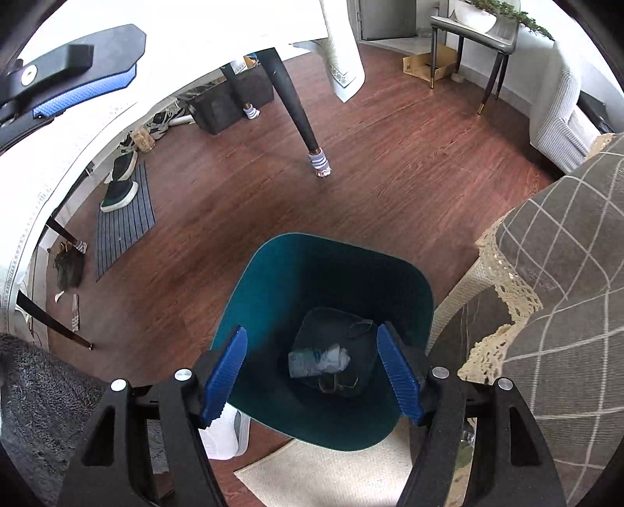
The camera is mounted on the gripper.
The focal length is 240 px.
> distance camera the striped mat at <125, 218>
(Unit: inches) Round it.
Approx. 32 in.
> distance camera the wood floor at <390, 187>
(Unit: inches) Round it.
Approx. 26 in.
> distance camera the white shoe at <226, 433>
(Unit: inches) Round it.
Approx. 15 in.
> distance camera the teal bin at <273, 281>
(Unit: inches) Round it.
Approx. 14 in.
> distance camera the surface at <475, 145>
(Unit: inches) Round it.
Approx. 27 in.
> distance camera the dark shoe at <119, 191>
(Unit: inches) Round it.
Approx. 32 in.
